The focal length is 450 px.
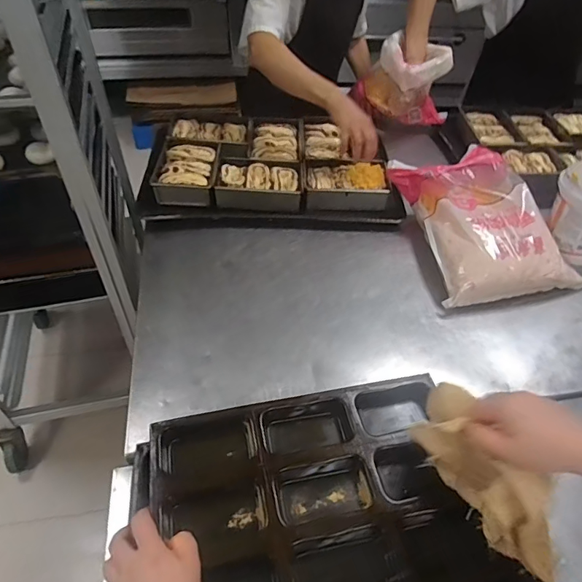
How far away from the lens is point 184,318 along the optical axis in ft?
2.653

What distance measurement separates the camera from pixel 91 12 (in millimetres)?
2271

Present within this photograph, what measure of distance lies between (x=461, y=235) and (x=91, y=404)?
4.192ft

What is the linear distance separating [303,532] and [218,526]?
0.102m

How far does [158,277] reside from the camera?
34.62 inches

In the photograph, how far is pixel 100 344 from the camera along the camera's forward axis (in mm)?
1787

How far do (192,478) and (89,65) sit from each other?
1.112 meters

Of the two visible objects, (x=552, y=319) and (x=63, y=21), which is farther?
(x=63, y=21)

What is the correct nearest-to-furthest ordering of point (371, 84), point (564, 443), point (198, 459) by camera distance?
point (564, 443) → point (198, 459) → point (371, 84)

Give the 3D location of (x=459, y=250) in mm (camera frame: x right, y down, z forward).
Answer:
(325, -78, 858)

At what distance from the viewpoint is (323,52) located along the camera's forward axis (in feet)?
4.180

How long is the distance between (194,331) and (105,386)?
1000mm

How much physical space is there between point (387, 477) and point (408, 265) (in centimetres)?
46.7

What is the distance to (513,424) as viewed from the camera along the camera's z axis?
425 mm

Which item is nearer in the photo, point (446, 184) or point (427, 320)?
point (427, 320)

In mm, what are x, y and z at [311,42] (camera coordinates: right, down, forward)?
(57, -662, 1221)

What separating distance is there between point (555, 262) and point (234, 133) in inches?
30.63

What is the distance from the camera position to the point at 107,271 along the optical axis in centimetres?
102.9

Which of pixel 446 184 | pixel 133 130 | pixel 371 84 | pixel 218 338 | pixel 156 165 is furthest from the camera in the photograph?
pixel 133 130

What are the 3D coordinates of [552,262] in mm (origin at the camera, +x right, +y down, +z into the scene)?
(501, -53, 844)

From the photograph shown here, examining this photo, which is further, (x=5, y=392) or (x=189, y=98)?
(x=189, y=98)

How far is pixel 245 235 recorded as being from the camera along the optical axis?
967 millimetres

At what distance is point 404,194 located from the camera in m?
1.012
